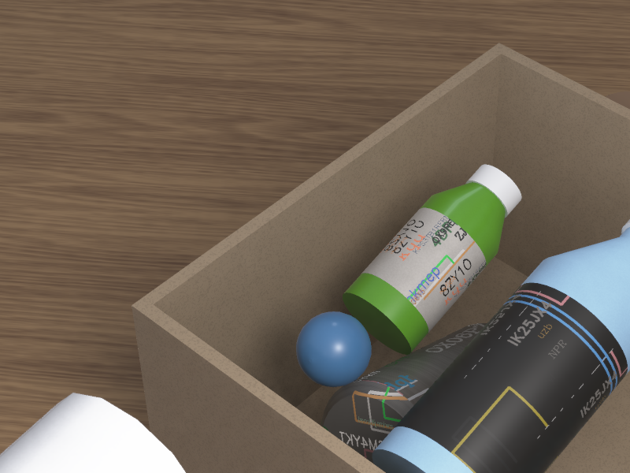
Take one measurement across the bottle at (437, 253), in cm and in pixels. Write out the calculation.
Physical size ≈ 4.9 cm
Opposite edges: (405, 225), (471, 283)
Size in pixels = sqrt((471 - 405)^2 + (283 - 225)^2) = 88 px
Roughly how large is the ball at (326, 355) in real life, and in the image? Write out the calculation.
Physical size ≈ 3.9 cm
Opposite edges: (307, 375), (360, 322)
Size in pixels = sqrt((360 - 307)^2 + (375 - 322)^2) = 75 px
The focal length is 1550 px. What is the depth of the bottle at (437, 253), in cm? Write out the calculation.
Distance = focal length * physical size / size in pixels = 1550 * 4.9 / 88 = 86.3 cm
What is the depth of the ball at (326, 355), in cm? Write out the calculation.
Distance = focal length * physical size / size in pixels = 1550 * 3.9 / 75 = 80.6 cm
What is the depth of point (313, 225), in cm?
87.1
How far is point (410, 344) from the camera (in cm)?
83.6
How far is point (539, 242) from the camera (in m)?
1.01
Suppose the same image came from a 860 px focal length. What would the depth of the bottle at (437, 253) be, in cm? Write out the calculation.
Distance = focal length * physical size / size in pixels = 860 * 4.9 / 88 = 47.9 cm
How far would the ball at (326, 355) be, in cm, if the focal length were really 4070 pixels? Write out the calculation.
Distance = focal length * physical size / size in pixels = 4070 * 3.9 / 75 = 211.6 cm
